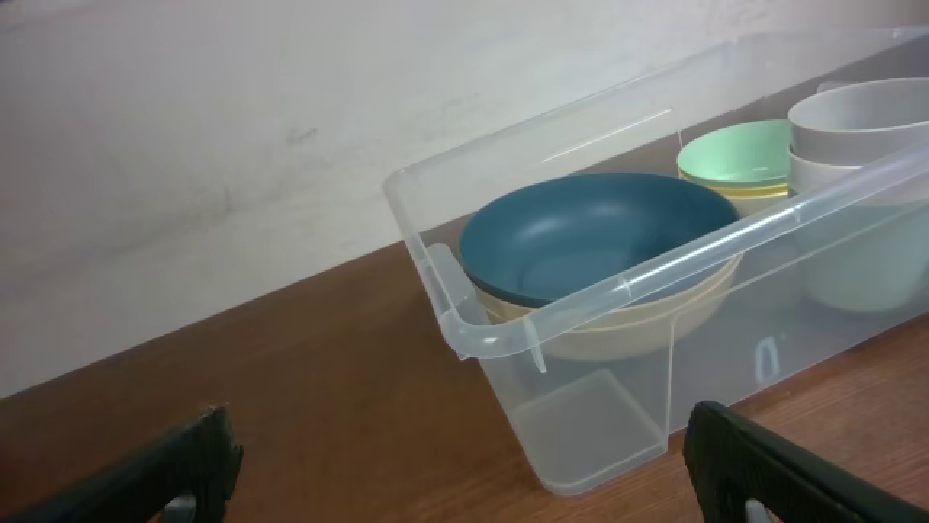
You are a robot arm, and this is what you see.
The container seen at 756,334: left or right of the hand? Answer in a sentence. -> For alignment with the container seen at 756,334, the direction of travel is right.
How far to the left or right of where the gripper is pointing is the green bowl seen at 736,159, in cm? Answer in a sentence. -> The left/right gap between the gripper fingers and the green bowl seen at 736,159 measures 25.1 cm right.
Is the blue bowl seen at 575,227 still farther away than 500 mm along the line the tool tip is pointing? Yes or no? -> No.
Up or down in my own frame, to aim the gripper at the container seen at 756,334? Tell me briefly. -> Shift down.
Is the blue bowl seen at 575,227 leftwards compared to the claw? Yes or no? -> No.
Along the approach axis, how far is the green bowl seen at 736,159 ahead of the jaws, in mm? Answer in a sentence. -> Ignoring sideways offset, the green bowl seen at 736,159 is ahead of the fingertips along the gripper's axis by 362 mm.
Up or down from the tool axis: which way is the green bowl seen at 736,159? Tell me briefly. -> Go down.
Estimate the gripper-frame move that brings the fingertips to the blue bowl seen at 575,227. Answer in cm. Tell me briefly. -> You'd move 10.0 cm right, 8.9 cm down and 33.1 cm forward.
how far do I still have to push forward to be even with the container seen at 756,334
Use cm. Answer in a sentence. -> The forward offset of the container seen at 756,334 from the gripper's fingertips along the gripper's pointing direction is 13.2 cm.
